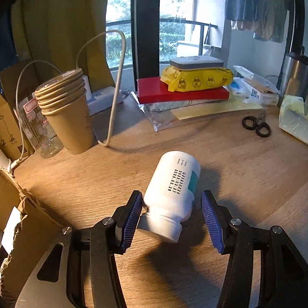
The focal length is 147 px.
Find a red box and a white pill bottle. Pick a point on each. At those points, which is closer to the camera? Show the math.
Red box: pixel (183, 93), depth ≈ 24.7 cm
White pill bottle: pixel (173, 187), depth ≈ 11.1 cm
Depths: 11.1 < 24.7
Answer: white pill bottle
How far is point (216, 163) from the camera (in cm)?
17.9
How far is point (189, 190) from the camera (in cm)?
11.4
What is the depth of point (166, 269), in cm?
9.7
